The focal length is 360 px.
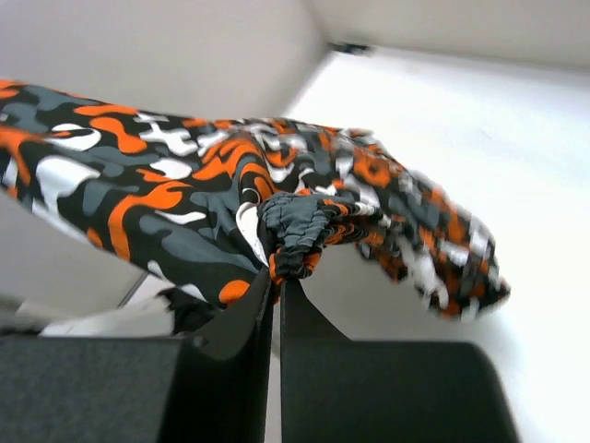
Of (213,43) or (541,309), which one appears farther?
(213,43)

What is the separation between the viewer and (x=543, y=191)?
0.569m

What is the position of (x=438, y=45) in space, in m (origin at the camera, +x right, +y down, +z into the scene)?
(0.318, -0.403, 0.795)

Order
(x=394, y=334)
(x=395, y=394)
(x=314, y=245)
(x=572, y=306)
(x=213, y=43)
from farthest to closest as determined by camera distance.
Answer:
1. (x=213, y=43)
2. (x=394, y=334)
3. (x=572, y=306)
4. (x=314, y=245)
5. (x=395, y=394)

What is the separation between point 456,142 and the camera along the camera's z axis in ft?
2.242

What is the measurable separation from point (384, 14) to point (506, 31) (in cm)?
27.6

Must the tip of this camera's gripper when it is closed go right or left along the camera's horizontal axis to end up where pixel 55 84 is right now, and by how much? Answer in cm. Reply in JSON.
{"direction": "left", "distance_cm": 45.1}

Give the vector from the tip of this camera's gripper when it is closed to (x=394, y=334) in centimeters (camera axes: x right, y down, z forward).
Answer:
(16.8, 15.9, 44.1)

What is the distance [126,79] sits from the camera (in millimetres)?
757

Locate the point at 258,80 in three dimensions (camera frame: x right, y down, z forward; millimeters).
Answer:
(-98, -390, 960)

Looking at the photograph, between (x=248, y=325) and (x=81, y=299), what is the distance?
38.98 inches

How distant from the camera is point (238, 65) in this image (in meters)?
0.905

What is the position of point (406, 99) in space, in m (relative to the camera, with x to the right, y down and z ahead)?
(0.244, -0.281, 0.792)

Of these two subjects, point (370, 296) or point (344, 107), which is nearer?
point (370, 296)

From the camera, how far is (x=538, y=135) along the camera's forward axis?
611 millimetres

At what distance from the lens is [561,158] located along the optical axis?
0.576 meters

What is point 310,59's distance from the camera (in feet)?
3.398

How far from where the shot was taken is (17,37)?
2.034 ft

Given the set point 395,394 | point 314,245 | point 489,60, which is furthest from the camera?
point 489,60

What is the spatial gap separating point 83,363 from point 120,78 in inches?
33.84

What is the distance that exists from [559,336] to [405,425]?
587 mm

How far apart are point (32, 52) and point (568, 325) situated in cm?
96.4

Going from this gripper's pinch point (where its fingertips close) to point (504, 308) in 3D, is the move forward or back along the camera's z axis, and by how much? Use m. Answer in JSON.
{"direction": "forward", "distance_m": 0.378}

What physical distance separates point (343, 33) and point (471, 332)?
0.824 meters

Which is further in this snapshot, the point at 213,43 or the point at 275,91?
the point at 275,91

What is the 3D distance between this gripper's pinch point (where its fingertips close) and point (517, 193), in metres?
0.579

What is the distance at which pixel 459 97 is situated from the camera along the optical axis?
72.3cm
